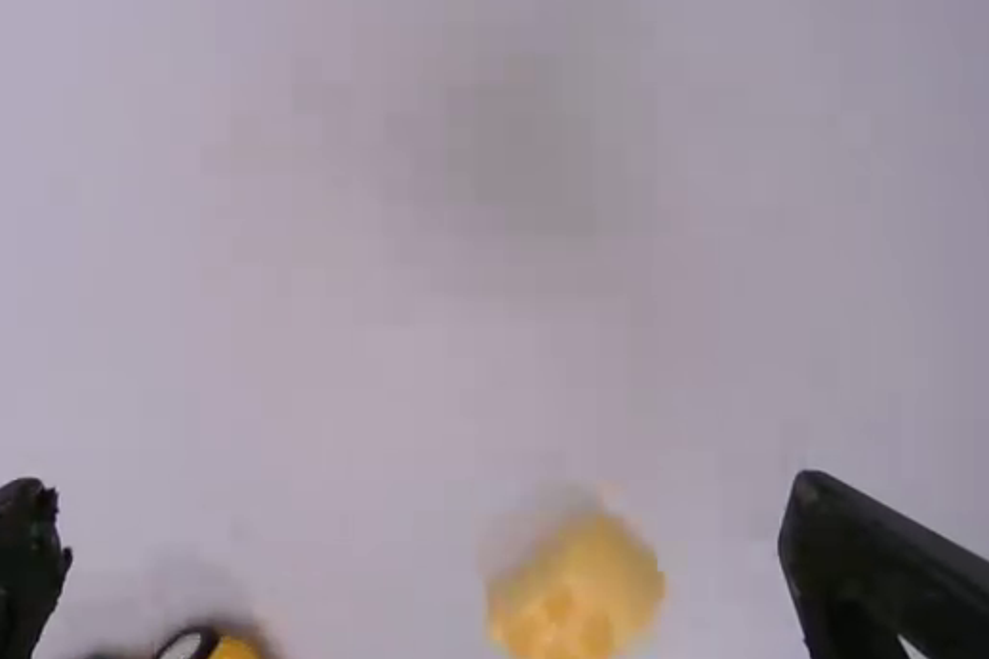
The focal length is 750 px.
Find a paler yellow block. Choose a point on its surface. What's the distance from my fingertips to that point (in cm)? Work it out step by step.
Where the fingertips would meet: pixel (421, 518), depth ~ 9.5 cm
Paler yellow block: pixel (585, 597), depth ~ 23.2 cm
Forward = object depth - fingertip depth = 23.2 - 9.5 = 13.7 cm
Right of the fingertips ~ 5.2 cm
Down from the fingertips ~ 7.5 cm
Distance = sqrt(forward**2 + right**2 + down**2) = sqrt(13.7**2 + 5.2**2 + 7.5**2) = 16.5 cm
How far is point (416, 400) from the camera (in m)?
0.231
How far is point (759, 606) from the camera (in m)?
0.223
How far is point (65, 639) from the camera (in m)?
0.271
